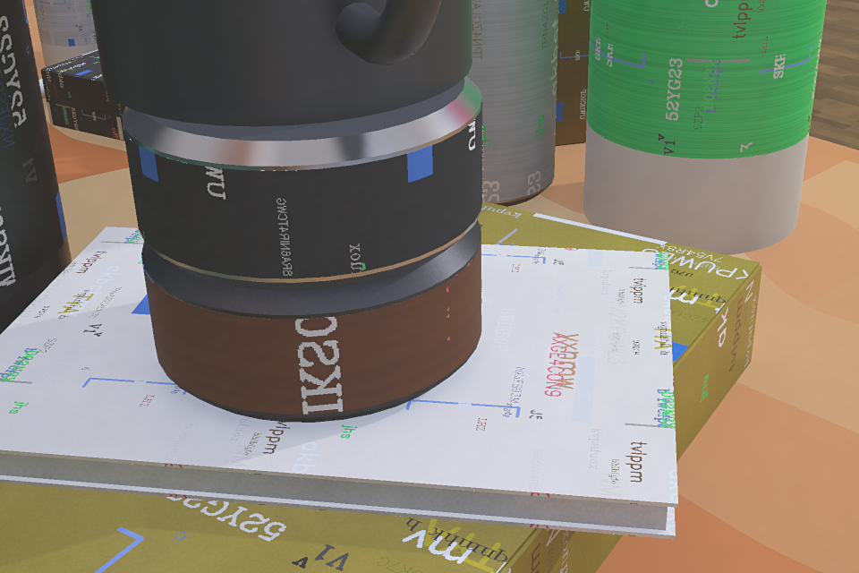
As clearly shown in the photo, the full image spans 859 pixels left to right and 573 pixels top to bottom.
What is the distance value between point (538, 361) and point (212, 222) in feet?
0.31

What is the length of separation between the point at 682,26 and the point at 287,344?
22.2 cm

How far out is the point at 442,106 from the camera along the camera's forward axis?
25.9 centimetres

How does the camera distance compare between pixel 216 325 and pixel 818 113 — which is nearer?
pixel 216 325

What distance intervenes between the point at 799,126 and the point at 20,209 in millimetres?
281

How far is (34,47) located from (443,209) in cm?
56.0

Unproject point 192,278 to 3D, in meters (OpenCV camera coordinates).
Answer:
(-0.054, -0.002, 0.266)

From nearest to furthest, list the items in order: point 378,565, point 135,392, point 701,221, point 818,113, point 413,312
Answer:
point 378,565, point 413,312, point 135,392, point 701,221, point 818,113

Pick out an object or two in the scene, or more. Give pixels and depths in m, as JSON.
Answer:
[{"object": "book", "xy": [450, 451], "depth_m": 0.263}]

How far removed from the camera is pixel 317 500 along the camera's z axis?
0.26 m

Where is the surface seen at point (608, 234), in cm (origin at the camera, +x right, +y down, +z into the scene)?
(5.9, -1.7, 38.6)

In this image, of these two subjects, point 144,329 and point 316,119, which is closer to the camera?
point 316,119

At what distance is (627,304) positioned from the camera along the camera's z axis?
1.057ft

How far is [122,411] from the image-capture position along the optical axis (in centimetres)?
28.1

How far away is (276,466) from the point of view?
0.26m

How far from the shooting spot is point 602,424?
0.888 feet

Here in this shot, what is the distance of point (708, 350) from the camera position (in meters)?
0.33

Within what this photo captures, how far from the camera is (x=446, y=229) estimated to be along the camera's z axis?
0.26 meters
